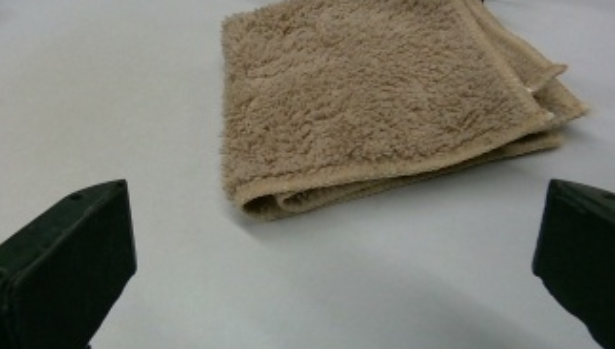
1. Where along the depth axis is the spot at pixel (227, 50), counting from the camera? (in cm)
21.6 centimeters, roughly.
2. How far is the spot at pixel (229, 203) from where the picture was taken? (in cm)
I'd say 17.6 centimeters.
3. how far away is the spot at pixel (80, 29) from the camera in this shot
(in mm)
I'd estimate 303 millimeters.
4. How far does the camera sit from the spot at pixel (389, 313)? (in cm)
Estimated at 13.6 centimeters.
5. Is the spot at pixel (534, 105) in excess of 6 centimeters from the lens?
Yes.
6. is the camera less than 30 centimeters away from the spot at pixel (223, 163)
Yes.
